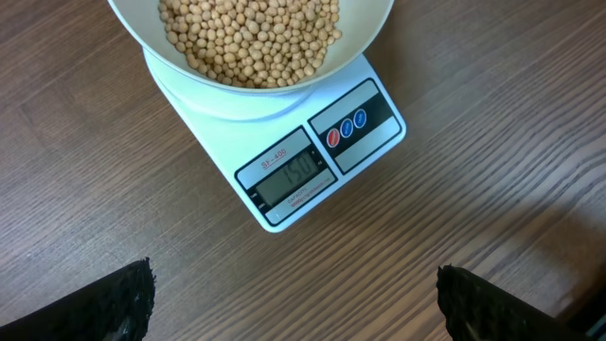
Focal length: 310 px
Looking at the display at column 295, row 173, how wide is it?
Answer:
2.0 centimeters
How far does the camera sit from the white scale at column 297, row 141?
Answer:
25.0 centimeters
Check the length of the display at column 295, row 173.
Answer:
5.2 centimeters
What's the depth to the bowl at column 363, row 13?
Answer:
21.0 centimeters
